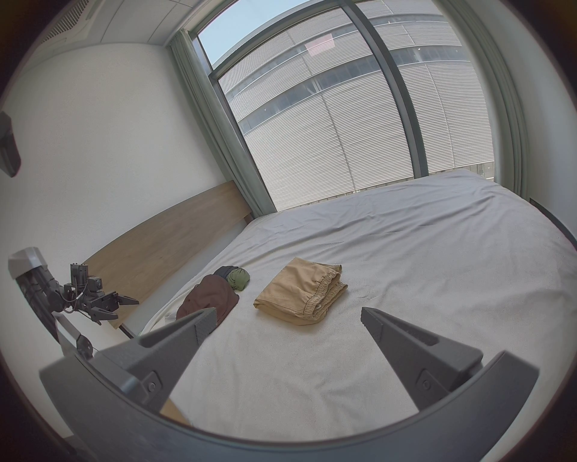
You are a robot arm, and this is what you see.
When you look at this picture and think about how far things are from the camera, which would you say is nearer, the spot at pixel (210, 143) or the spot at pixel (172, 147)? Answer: The spot at pixel (172, 147).
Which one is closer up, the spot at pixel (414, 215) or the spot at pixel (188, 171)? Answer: The spot at pixel (414, 215).
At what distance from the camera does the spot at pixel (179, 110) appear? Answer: 43.1 inches.
